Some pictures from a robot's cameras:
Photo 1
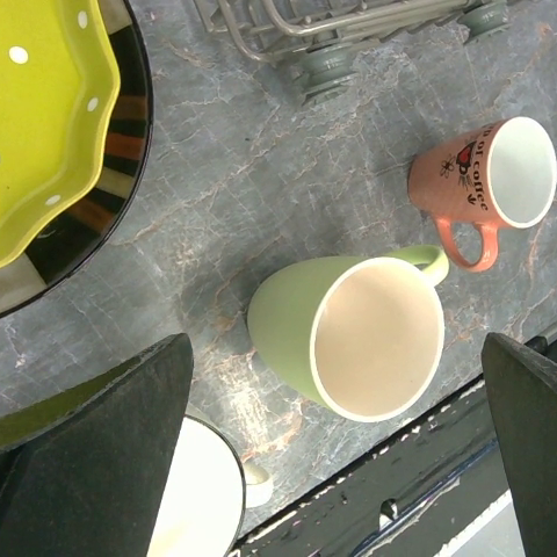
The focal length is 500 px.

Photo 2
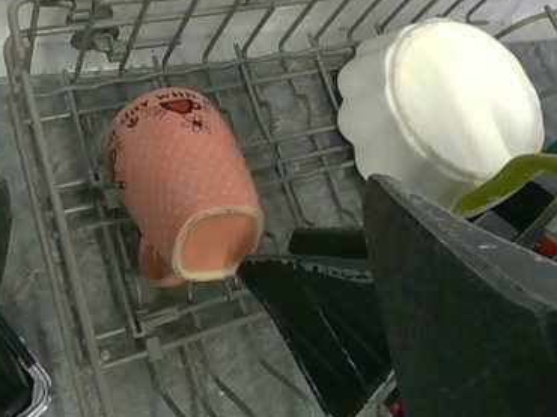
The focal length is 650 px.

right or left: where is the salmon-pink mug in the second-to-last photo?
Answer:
right
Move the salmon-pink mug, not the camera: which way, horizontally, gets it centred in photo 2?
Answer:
right
